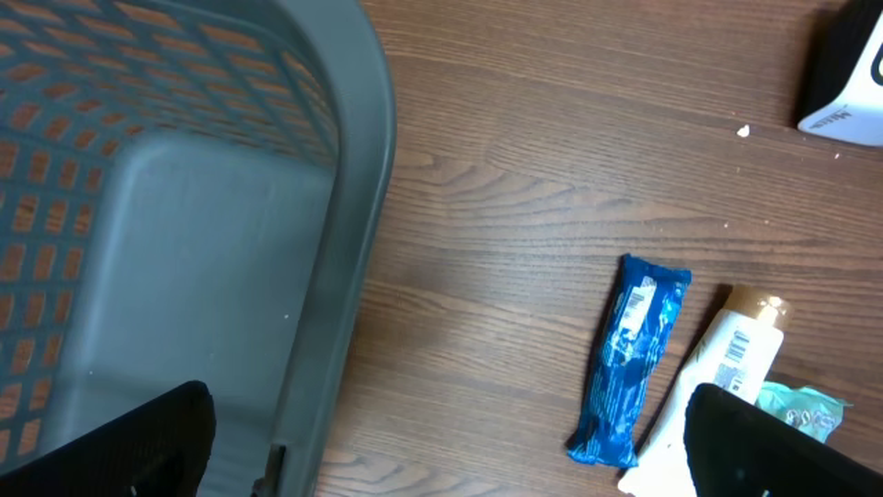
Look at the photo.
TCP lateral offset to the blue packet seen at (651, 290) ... Right 17.9 centimetres.
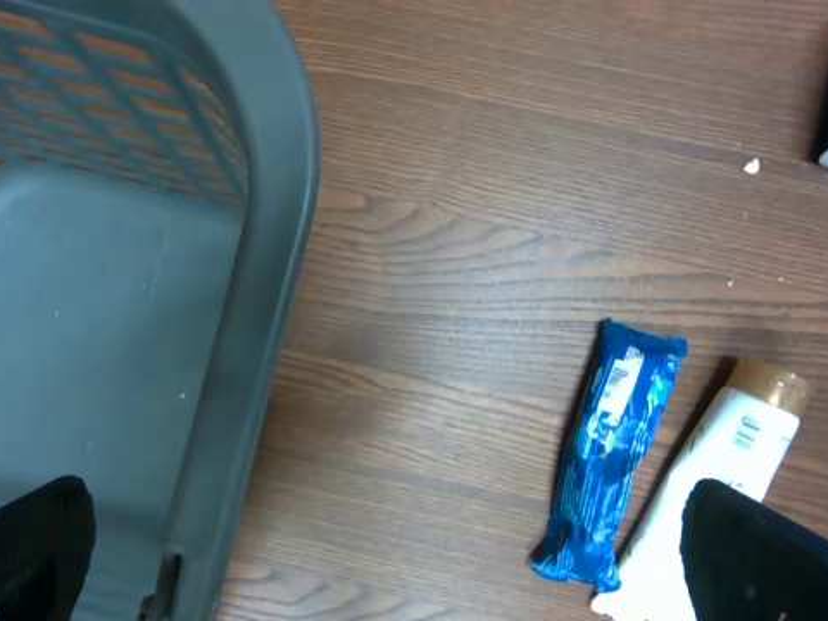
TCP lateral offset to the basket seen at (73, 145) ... Left 19.1 centimetres.
